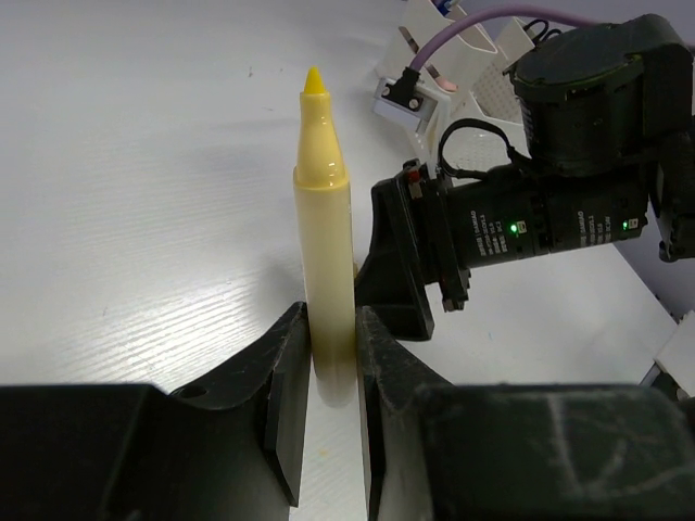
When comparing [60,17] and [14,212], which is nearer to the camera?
[14,212]

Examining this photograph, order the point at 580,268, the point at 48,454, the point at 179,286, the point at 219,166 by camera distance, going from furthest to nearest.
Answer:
the point at 580,268 > the point at 219,166 > the point at 179,286 > the point at 48,454

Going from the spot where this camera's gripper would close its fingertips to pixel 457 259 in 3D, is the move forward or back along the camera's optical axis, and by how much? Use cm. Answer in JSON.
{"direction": "forward", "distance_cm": 11.5}

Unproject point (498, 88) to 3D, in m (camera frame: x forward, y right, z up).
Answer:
(0.560, 0.197, 0.236)

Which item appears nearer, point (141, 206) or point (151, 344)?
point (151, 344)

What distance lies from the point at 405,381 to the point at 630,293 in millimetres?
647

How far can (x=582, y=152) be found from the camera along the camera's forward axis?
20.9 centimetres

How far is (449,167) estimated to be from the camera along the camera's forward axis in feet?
0.907

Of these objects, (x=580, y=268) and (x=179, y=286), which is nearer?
(x=179, y=286)

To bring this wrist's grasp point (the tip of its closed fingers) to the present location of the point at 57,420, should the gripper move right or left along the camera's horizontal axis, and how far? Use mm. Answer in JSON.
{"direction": "left", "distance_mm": 17}

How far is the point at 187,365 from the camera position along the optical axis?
27.3cm

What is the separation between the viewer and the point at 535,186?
0.245 meters

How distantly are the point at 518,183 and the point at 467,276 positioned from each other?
0.069 metres

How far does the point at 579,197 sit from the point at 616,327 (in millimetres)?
385

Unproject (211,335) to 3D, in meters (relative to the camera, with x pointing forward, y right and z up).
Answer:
(0.290, -0.095, -0.047)

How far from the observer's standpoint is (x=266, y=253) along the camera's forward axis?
34.6cm

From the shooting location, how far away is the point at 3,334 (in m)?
0.236

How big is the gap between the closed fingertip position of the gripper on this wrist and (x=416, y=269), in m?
0.110

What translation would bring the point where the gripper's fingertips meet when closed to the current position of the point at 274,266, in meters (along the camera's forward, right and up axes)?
(0.194, -0.056, 0.016)

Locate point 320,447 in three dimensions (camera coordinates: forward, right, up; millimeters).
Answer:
(115, -8, -49)

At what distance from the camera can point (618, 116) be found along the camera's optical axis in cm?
19.6

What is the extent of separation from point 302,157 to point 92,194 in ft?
0.874

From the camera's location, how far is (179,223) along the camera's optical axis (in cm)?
32.4

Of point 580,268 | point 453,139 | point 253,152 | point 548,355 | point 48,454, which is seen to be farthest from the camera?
point 580,268

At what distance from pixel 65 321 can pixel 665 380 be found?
627mm

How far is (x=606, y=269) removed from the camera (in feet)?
1.975

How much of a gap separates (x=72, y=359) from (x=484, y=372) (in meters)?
0.323
